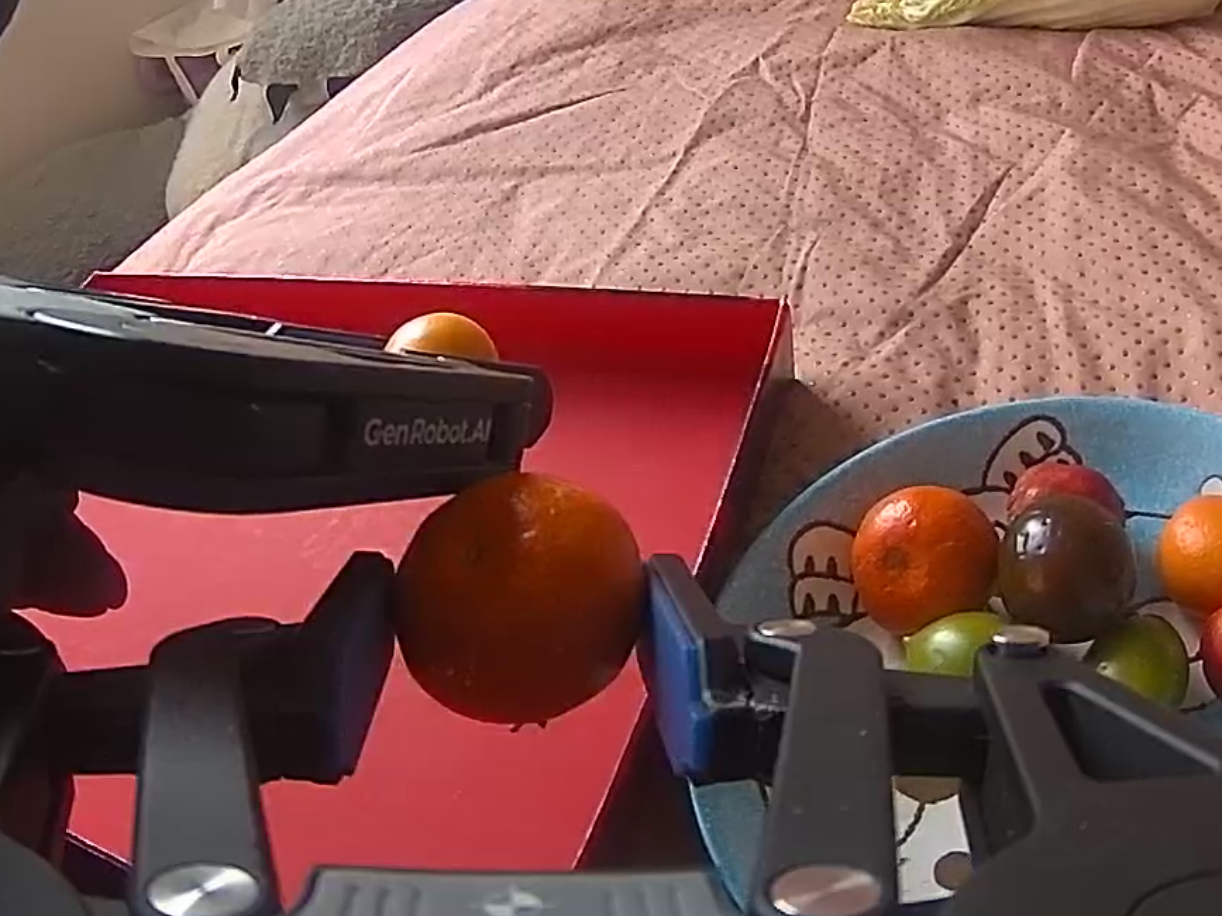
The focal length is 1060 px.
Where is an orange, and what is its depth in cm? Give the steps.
Pixel: (522, 584)
Endpoints: (519, 472), (519, 723)
Span in the image = 723 - 472 = 251 px
Actual span ≈ 3.1 cm
Depth = focal length · actual span / span in the image = 1060 · 3.1 / 251 = 13.1 cm
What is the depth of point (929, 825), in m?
0.215
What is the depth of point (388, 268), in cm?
48.5
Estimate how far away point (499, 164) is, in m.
0.535
